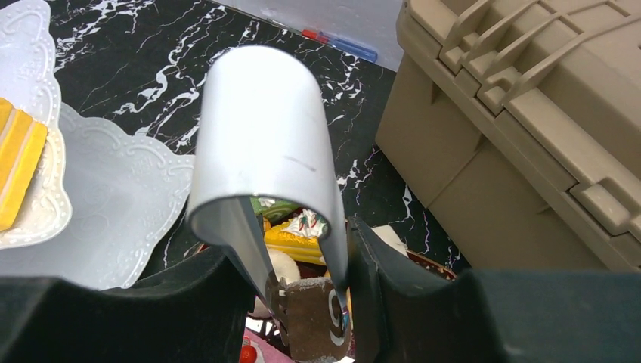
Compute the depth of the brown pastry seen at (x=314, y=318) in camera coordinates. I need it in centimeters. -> 12.0 centimeters.
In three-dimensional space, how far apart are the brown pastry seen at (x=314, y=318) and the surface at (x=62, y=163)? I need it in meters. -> 0.163 meters.
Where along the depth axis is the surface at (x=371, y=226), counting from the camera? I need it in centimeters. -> 34.5 centimeters.
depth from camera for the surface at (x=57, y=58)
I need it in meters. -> 0.400 meters.
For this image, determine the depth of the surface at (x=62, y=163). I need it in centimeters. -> 17.8 centimeters.
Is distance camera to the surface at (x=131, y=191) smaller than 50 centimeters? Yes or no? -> Yes.
